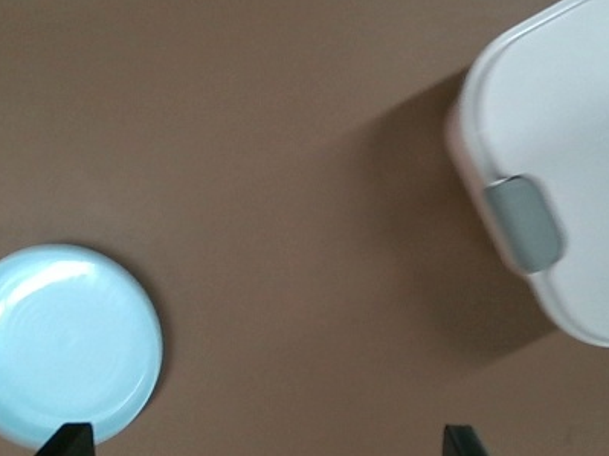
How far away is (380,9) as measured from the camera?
1.743ft

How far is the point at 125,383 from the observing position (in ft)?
1.787

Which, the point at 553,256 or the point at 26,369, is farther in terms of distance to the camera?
the point at 26,369

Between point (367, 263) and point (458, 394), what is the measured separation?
6.16 inches

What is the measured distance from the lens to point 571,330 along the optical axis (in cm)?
41.1

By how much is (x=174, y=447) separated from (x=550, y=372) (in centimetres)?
36.7

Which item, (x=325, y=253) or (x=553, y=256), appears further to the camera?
(x=325, y=253)

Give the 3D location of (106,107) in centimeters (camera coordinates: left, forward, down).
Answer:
(17.8, 53.0, -10.8)

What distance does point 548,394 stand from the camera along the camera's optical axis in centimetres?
56.9

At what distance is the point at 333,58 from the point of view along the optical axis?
0.534 metres

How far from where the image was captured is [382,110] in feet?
1.769

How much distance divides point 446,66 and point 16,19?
0.386 m

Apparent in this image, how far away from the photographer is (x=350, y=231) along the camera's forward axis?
1.797 feet

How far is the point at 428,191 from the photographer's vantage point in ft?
1.795

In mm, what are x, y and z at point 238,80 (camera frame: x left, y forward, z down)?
(59, 532, -133)

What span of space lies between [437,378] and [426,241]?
13.3cm

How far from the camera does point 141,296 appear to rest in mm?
534

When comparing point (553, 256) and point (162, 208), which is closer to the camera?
point (553, 256)

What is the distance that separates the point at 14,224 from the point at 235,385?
250mm

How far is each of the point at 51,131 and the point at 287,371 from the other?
30.7cm

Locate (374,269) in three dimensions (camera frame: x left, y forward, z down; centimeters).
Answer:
(-6.5, 55.1, 3.8)
